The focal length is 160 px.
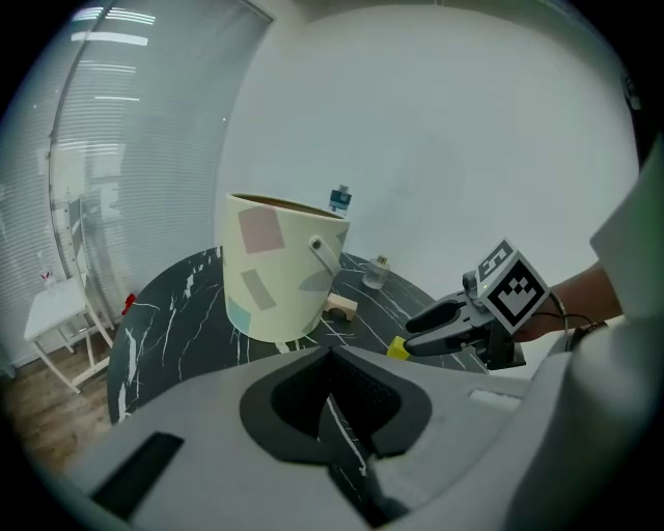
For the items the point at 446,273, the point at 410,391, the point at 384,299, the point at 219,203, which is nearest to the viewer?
the point at 410,391

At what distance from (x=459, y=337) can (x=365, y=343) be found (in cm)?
15.2

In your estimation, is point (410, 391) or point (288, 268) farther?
point (288, 268)

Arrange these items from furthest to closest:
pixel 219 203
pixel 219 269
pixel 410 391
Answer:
pixel 219 203 → pixel 219 269 → pixel 410 391

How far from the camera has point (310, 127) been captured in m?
0.711

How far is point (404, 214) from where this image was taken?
67.4 centimetres

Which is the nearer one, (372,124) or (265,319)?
(265,319)

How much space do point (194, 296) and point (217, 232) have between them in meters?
1.105

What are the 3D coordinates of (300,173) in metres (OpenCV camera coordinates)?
(-0.178, -0.532, 0.812)

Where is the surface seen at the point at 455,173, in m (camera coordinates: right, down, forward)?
(0.552, -0.413, 0.526)

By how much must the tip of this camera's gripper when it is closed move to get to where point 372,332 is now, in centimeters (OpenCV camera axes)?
(7.4, 7.7, 18.0)

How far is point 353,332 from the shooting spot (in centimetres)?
27.7

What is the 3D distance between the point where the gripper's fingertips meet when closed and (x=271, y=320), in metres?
0.119

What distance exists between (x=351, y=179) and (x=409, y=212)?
325 millimetres

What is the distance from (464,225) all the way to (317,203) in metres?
0.738

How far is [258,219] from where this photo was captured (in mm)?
136

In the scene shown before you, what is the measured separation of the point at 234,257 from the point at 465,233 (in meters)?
0.839

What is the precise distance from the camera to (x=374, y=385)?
2.37 inches

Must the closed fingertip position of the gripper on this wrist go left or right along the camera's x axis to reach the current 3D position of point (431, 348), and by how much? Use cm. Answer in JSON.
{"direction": "right", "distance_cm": 12.2}

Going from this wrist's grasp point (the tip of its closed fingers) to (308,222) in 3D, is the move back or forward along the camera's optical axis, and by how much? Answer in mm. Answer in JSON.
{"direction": "forward", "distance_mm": 38}

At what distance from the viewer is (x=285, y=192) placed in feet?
2.878

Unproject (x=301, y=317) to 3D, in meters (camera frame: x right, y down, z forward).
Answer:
(-0.042, 0.072, 0.209)

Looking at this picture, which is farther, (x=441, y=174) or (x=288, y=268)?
(x=441, y=174)

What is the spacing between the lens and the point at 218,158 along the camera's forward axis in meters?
0.837

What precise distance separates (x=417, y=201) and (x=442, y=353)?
0.673m

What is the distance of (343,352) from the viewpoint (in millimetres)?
99

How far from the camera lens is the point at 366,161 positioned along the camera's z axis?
2.198 feet
